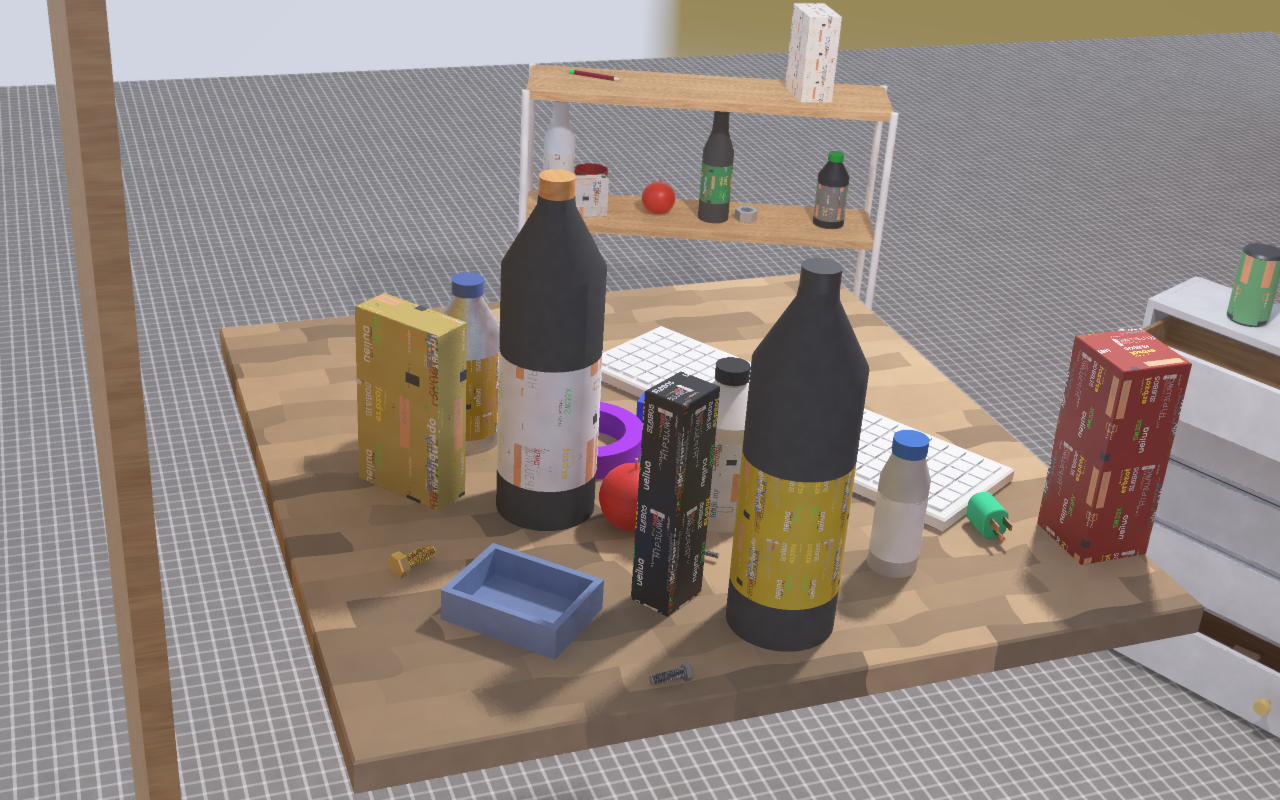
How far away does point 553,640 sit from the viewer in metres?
1.239

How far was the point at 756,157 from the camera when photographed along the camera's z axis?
5.125 metres

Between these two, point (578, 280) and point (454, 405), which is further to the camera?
point (454, 405)

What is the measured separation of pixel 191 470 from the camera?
3228 mm

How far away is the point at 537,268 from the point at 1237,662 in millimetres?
1821

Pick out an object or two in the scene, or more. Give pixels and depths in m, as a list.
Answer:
- tray [522, 600]: 1.309 m
- box [1112, 444]: 1.356 m

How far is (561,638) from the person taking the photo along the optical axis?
1.247m

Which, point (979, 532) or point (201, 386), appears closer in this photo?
point (979, 532)

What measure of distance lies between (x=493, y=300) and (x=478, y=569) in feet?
9.077

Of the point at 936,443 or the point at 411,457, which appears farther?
the point at 936,443

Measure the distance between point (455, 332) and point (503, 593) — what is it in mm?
225

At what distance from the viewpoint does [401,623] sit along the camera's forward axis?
127.7cm

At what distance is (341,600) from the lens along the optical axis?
129.9cm

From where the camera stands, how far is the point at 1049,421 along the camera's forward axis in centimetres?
363.6

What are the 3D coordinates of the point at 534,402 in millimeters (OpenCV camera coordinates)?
(-88, 2, 1351)

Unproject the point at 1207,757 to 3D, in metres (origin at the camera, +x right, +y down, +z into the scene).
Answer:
(0.921, 0.580, 2.621)

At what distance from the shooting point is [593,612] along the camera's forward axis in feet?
4.248

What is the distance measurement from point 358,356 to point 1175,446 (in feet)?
5.702
